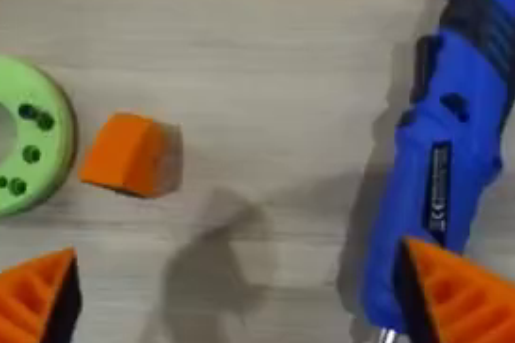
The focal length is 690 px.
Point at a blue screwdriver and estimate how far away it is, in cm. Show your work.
Position in the image: (470, 57)
Edges: (396, 145), (501, 170)
Size in pixels = √((501 - 396)² + (170 - 145)²) = 108 px
Actual size ≈ 5.4 cm
Distance = focal length × actual size / size in pixels = 690 × 5.4 / 108 = 34.5 cm
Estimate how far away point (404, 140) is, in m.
0.344
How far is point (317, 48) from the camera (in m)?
0.381
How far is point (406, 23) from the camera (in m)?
0.378
